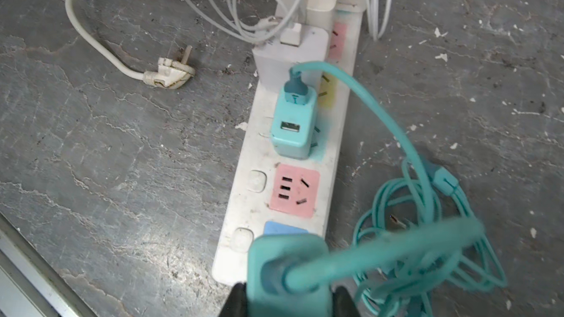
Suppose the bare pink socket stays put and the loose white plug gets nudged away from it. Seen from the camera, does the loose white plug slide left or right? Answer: Left
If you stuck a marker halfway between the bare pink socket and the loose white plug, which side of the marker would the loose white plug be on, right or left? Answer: Left
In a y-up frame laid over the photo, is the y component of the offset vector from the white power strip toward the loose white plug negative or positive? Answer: Positive
